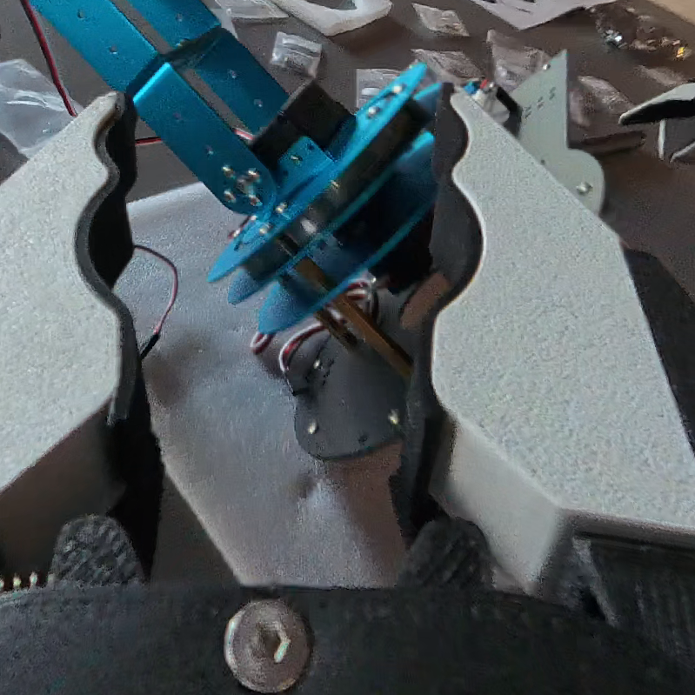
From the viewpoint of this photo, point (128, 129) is 11.8 cm away.
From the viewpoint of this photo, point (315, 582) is 28.3 cm away.
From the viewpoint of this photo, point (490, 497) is 7.5 cm away.
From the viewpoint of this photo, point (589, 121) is 64.4 cm away.
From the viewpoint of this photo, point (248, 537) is 28.3 cm away.
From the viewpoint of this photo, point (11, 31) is 41.6 cm away.
